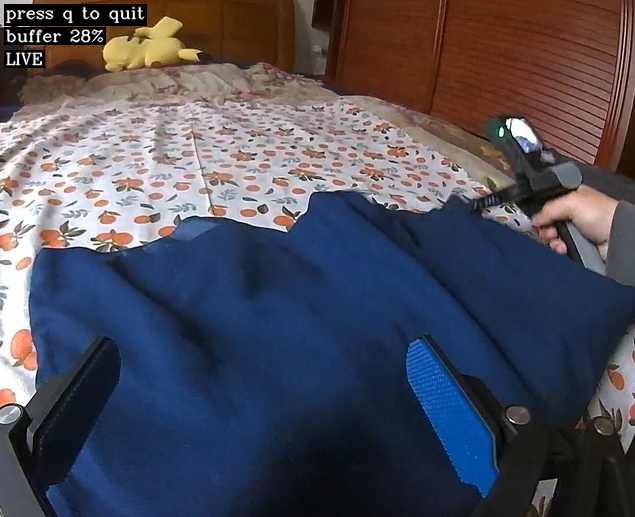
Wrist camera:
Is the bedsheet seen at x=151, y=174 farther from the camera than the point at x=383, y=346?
yes
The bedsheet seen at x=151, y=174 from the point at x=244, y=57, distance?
around 1.559 m
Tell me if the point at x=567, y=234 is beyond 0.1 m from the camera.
yes
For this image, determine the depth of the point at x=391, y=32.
around 1.264 m
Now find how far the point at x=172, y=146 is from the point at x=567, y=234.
around 0.670 m
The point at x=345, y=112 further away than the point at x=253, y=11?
no
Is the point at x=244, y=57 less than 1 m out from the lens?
no
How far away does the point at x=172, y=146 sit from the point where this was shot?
around 0.623 m
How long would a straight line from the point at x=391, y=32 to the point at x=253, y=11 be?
around 0.882 m
